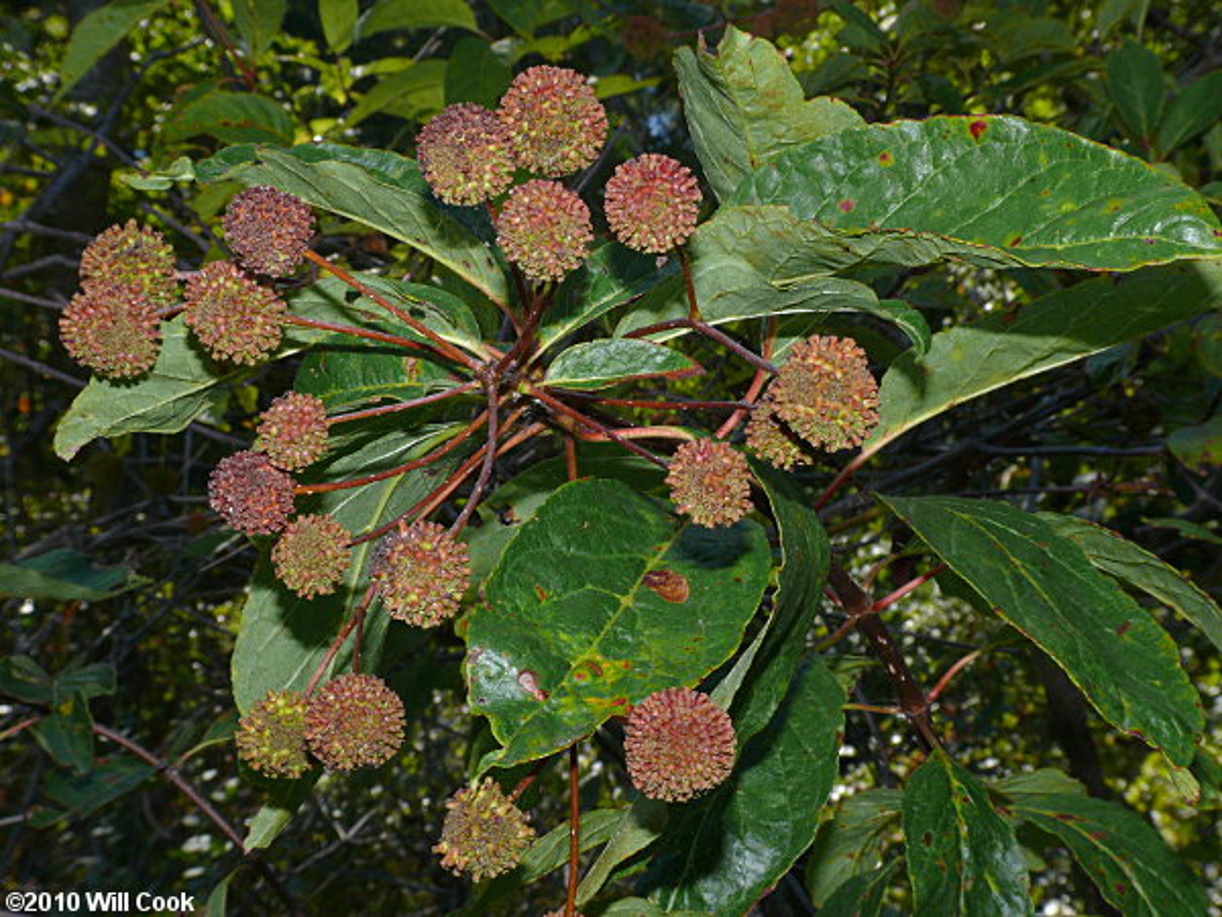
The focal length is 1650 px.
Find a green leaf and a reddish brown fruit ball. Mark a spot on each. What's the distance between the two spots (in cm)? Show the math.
Green leaf: pixel (988, 194), depth ≈ 28.6 cm
Reddish brown fruit ball: pixel (679, 744), depth ≈ 28.2 cm
Offset across the image ≈ 10.9 cm
Depth offset = 28.6 - 28.2 = 0.4 cm
Straight-line distance = sqrt(offset across the image^2 + depth offset^2) = sqrt(10.9^2 + 0.4^2) = 10.9 cm
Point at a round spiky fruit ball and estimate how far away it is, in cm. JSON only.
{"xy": [827, 392], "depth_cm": 29.5}
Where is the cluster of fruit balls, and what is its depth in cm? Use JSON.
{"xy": [422, 549], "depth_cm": 30.2}
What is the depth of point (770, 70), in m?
0.317
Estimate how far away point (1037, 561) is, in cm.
30.3
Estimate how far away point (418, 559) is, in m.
0.301
